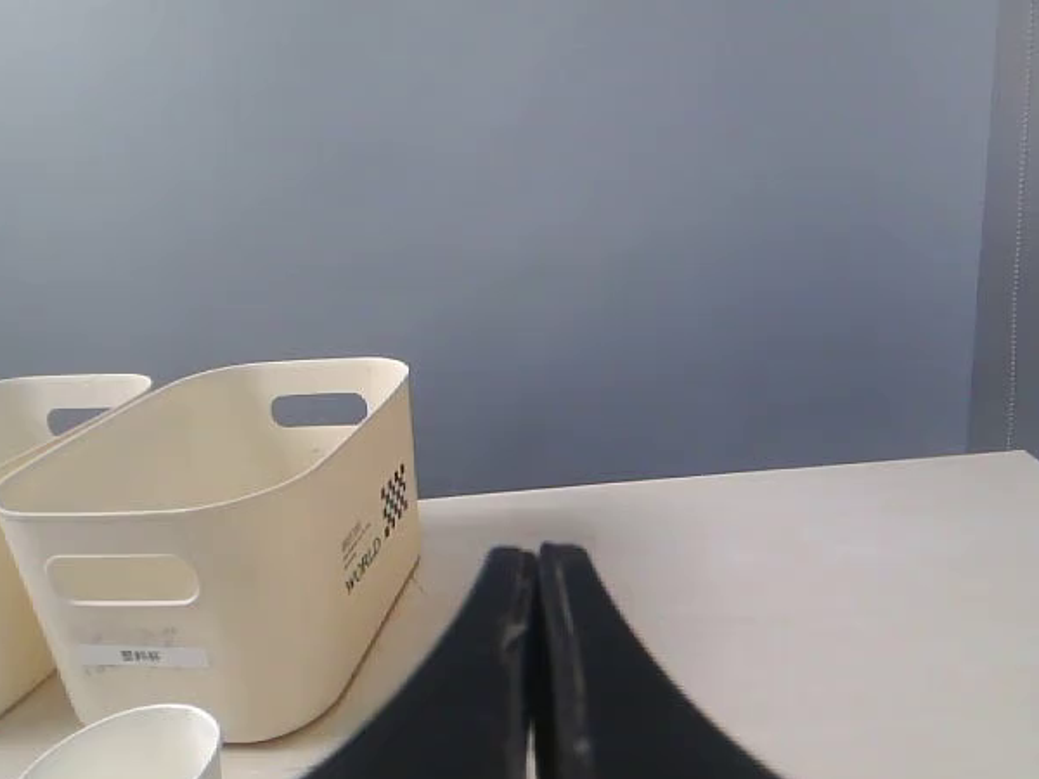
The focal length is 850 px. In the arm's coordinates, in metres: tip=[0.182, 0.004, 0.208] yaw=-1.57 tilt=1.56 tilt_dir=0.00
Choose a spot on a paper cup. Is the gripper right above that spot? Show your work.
Paper cup: at (142, 769)
Going straight down, the gripper lands: below the picture
Offset right in the picture ~ -0.186 m
Offset up in the picture ~ 0.172 m
Picture right, in the arm's axes = (cos(yaw), sin(yaw)) = (cos(-1.57), sin(-1.57)) = (0.001, -1.000)
Picture up, in the arm's axes = (-sin(yaw), cos(yaw)) = (1.000, 0.001)
Move = offset right * picture right + offset up * picture up = -0.186 * (0.001, -1.000) + 0.172 * (1.000, 0.001) = (0.172, 0.186) m
Target = tip + move = (0.182, 0.004) + (0.172, 0.186) = (0.354, 0.190) m
Length of the move = sqrt(0.172**2 + 0.186**2) = 0.253 m
Lined up (within 0.02 m)? 0.253 >= 0.02, so no
